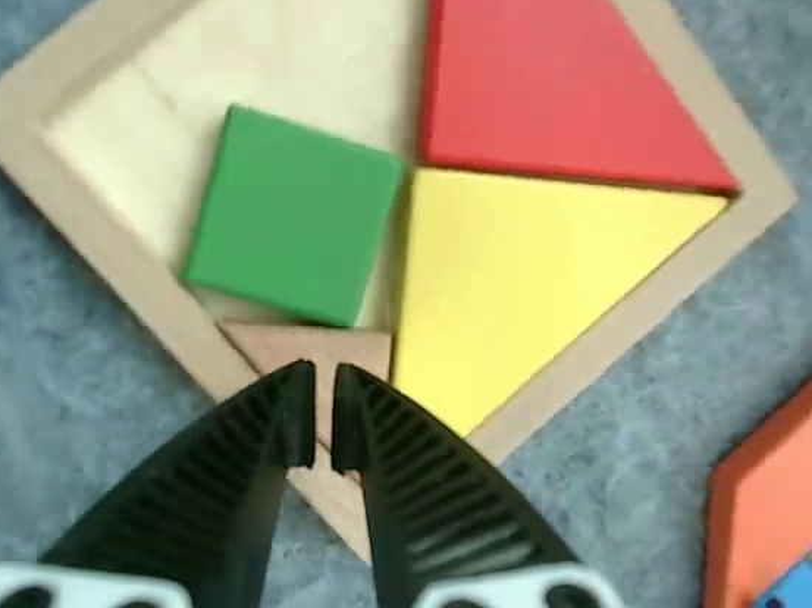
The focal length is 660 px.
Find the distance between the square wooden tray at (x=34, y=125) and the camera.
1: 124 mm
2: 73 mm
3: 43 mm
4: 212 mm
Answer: 1
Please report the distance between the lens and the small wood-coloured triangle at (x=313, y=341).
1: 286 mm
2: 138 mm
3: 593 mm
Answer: 2
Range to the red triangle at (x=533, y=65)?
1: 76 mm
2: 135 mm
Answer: 2
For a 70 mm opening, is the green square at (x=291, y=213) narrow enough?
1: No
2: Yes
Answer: 2
